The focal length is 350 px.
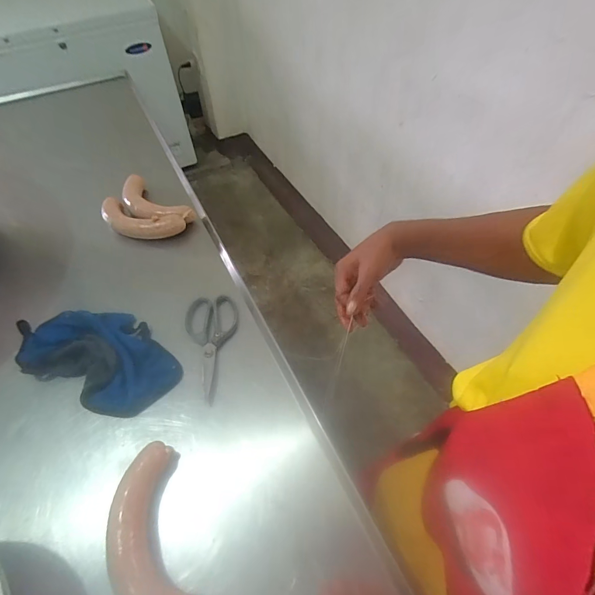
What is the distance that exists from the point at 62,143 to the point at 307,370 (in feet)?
4.472

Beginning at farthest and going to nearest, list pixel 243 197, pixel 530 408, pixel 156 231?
pixel 243 197, pixel 156 231, pixel 530 408

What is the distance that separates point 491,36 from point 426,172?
0.386 m

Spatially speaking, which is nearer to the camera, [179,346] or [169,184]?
[179,346]

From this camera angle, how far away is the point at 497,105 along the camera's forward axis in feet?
2.663

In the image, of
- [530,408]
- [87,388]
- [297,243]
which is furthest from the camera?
[297,243]

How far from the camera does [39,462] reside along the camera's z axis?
484mm

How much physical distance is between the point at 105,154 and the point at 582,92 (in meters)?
1.614

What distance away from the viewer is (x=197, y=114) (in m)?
2.538

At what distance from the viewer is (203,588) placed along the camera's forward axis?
1.211 feet

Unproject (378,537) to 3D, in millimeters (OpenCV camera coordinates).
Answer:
(95, 282, 393)

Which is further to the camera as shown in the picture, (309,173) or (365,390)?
(309,173)

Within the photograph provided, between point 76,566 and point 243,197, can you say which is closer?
point 76,566

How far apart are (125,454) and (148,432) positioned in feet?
0.136

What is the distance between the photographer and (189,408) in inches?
20.37

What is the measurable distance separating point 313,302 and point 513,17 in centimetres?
113.9

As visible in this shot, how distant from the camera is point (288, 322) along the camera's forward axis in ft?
5.148

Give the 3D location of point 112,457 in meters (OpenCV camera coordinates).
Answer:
(-0.268, 0.232, 0.481)

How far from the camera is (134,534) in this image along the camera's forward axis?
15.17 inches

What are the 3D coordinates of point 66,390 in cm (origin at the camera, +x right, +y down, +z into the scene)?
(-37.1, 15.0, 53.8)

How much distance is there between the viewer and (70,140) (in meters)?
1.432

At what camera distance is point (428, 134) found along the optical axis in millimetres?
1064

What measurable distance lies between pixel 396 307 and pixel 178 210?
1046 mm
